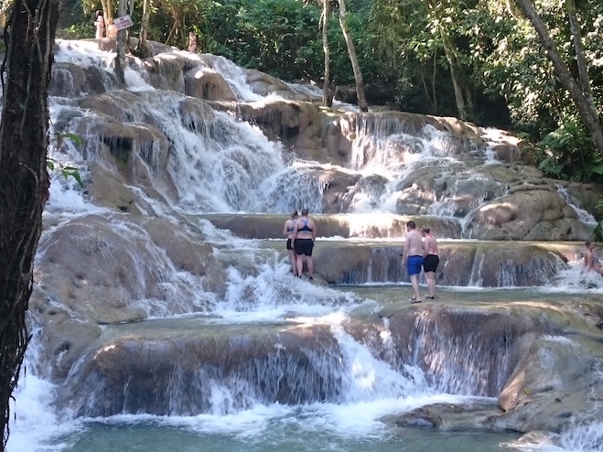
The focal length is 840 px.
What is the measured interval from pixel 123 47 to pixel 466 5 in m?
10.4

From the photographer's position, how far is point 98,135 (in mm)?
17415

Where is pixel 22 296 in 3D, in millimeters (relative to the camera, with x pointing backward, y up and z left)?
(-3073, -255, 1005)

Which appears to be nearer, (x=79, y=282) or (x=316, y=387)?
(x=316, y=387)

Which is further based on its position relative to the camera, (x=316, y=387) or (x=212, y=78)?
(x=212, y=78)

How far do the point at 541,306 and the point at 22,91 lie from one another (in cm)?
925

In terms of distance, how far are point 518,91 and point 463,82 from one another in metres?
5.84

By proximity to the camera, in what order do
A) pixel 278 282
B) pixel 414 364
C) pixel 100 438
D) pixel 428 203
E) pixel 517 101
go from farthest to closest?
pixel 517 101 → pixel 428 203 → pixel 278 282 → pixel 414 364 → pixel 100 438

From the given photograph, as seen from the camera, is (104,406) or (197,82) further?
(197,82)

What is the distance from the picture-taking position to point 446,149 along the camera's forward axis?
22712 millimetres

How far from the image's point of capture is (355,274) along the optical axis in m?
15.1

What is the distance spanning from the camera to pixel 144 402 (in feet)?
32.9

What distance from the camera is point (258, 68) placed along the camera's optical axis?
3059 centimetres

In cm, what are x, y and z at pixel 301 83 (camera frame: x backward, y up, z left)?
(-3056, 521, 0)

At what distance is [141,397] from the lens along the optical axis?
395 inches

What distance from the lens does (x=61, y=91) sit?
20797mm

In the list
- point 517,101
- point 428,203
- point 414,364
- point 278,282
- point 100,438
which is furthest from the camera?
point 517,101

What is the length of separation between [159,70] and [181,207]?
6.87 metres

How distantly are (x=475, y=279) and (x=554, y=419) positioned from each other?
20.6 ft

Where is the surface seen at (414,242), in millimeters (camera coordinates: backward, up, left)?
(-12528, -240, -1706)

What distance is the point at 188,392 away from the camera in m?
10.1

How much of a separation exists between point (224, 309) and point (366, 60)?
58.5ft

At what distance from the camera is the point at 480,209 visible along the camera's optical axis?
18.1 metres
